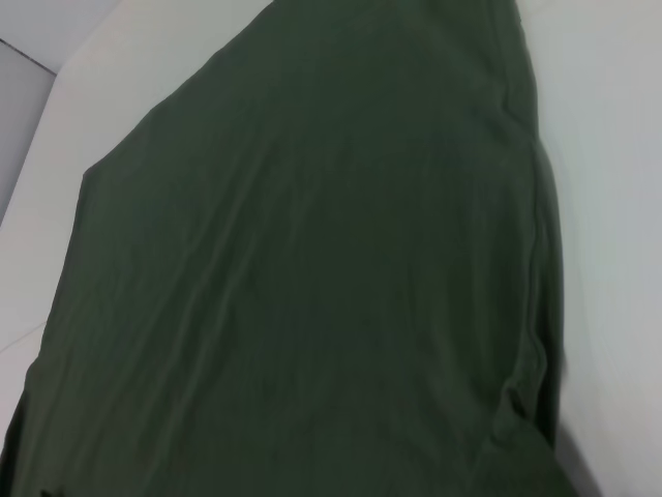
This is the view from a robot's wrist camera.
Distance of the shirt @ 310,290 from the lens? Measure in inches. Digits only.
13.7
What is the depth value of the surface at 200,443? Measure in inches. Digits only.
14.1
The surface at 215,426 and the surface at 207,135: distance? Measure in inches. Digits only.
10.9
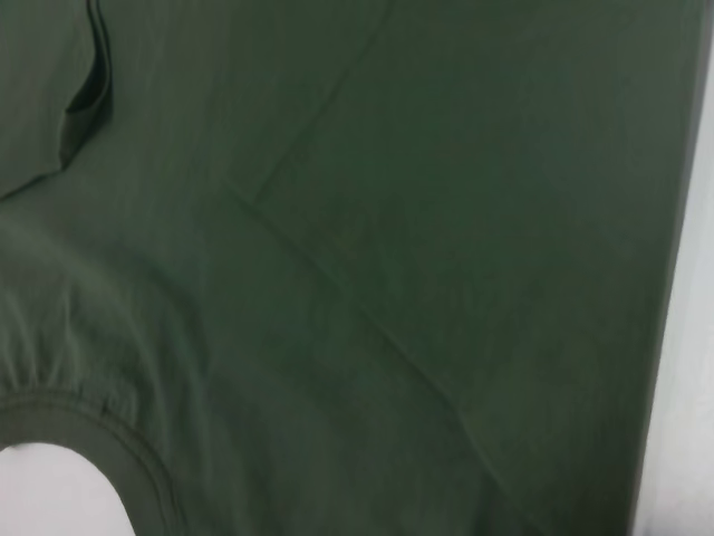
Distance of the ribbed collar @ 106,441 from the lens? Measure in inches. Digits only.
12.8
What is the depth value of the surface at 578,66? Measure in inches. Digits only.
8.4
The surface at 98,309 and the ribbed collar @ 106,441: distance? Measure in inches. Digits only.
2.5
